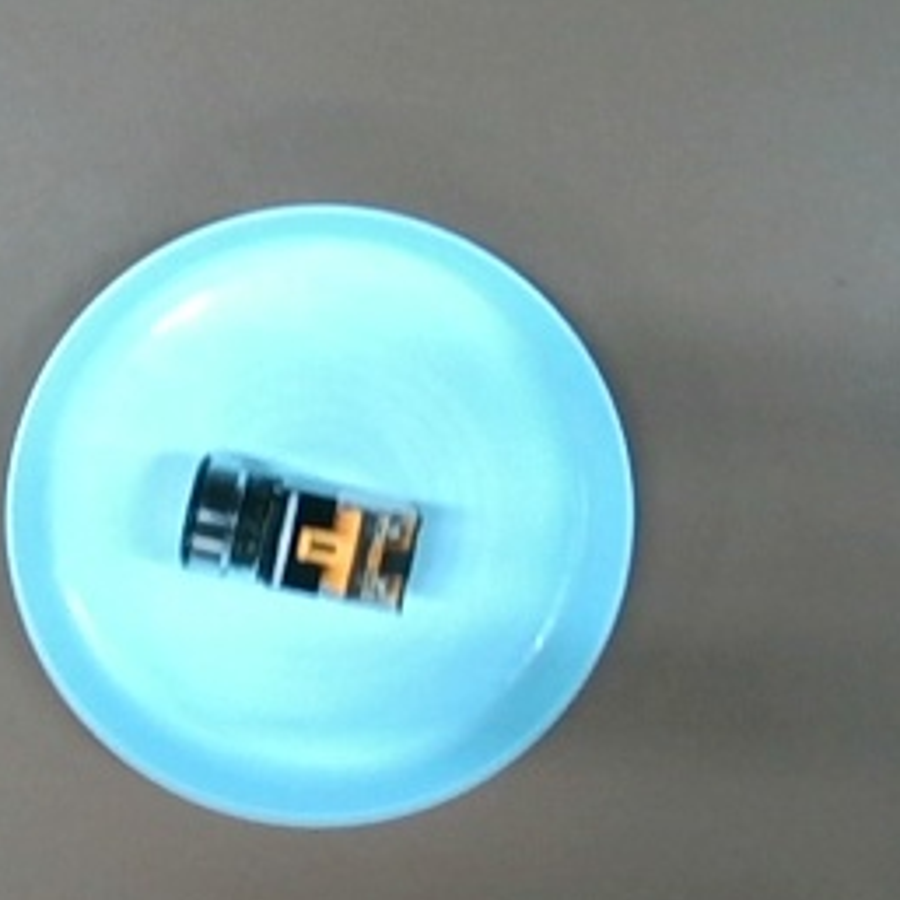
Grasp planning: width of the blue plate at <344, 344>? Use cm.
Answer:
Maybe 18.5 centimetres.
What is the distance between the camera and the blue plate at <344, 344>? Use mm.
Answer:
Its depth is about 402 millimetres.
